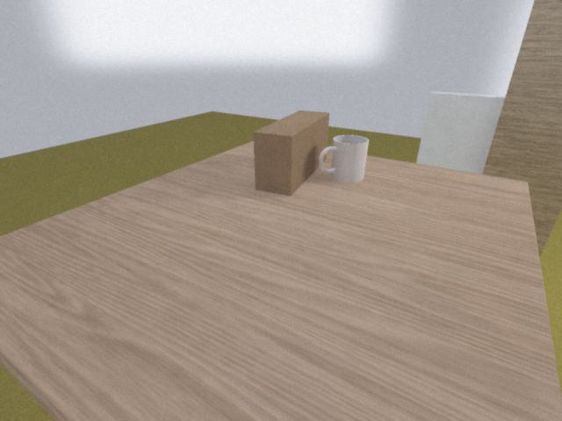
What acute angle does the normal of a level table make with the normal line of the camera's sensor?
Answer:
About 63°
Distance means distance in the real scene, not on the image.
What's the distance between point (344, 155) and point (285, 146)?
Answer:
About 14.8 cm
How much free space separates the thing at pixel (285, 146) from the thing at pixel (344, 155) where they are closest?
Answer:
About 2.4 cm
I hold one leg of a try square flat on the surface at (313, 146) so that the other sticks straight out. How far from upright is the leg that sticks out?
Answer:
About 90°
